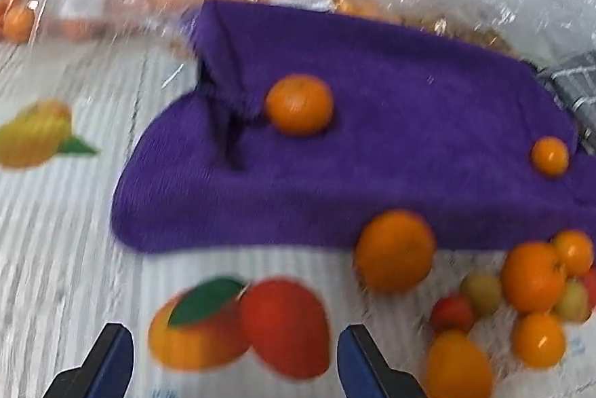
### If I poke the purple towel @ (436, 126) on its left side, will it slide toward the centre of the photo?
no

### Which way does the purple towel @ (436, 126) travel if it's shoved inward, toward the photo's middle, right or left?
left

